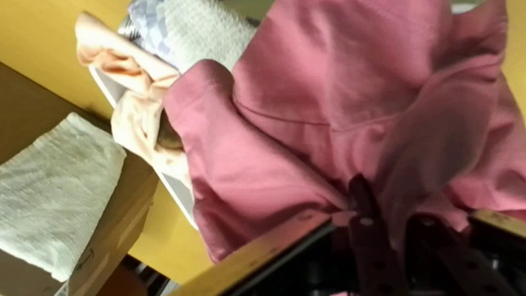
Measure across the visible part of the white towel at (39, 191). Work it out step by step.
Real size ≈ 24.8 cm
Edge pixels: (7, 252), (80, 117)
Size in pixels = √((80 - 7)² + (252 - 117)²) = 153 px
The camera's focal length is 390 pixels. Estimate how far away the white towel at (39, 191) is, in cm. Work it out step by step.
Distance = focal length · real size / size in pixels = 390 · 24.8 / 153 = 63.2 cm
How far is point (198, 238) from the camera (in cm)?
91.2
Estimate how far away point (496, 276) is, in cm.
9.2
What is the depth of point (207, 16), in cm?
28.6
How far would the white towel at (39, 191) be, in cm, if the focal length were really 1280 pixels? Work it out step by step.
Distance = focal length · real size / size in pixels = 1280 · 24.8 / 153 = 207.5 cm
